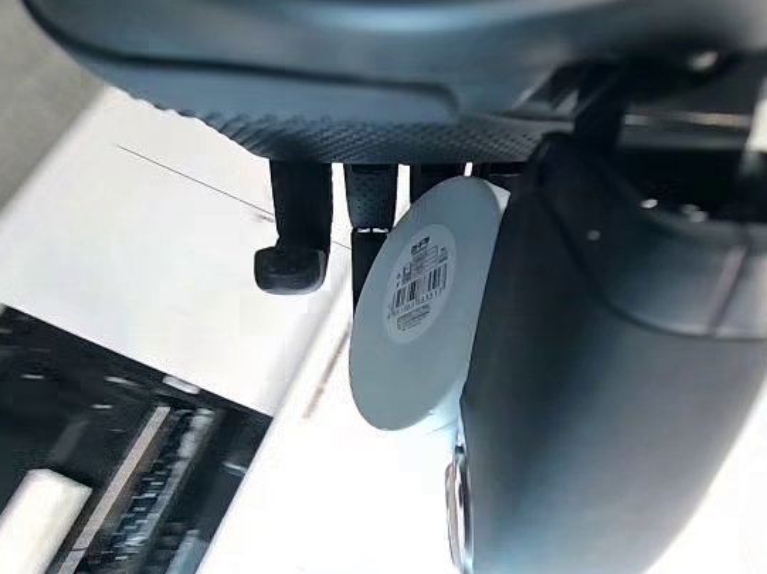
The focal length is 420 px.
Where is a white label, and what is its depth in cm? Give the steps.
Pixel: (421, 282)
Edges: (399, 342), (441, 225)
Span in pixels = √((441 - 399)² + (342 - 225)²) = 124 px
Actual span ≈ 2.9 cm
Distance from the camera = focal length × actual span / span in pixels = 420 × 2.9 / 124 = 9.8 cm
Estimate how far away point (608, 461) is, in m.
0.05
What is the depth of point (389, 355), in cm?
10.0
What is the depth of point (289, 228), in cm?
13.4
